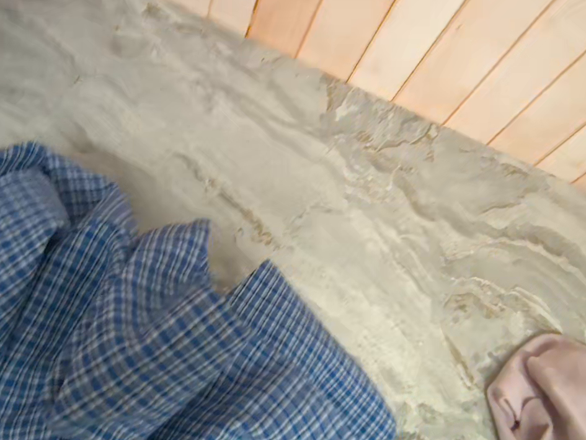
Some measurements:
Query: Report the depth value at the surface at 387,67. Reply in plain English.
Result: The surface at 387,67 lies at roughly 52.8 centimetres from the camera.
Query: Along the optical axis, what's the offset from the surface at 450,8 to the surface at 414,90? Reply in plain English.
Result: Measured from the camera, the surface at 414,90 sits behind the surface at 450,8 by 7.9 centimetres.
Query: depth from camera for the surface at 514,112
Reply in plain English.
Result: The surface at 514,112 is at a depth of 55.5 centimetres.
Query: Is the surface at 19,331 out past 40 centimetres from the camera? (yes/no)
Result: no
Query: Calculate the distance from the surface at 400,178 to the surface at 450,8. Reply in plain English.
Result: The estimated distance from the surface at 450,8 to the surface at 400,178 is 17.4 centimetres.
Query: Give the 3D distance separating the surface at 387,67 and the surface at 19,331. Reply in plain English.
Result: A string stretched from the surface at 387,67 to the surface at 19,331 would measure 47.4 centimetres.
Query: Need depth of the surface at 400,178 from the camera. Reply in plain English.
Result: The surface at 400,178 is at a depth of 47.6 centimetres.
